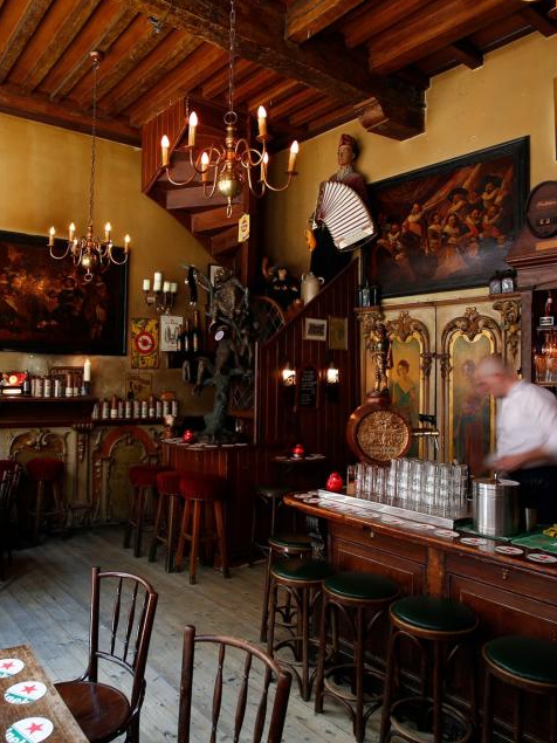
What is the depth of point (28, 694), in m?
1.87
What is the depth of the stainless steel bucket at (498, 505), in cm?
302.1
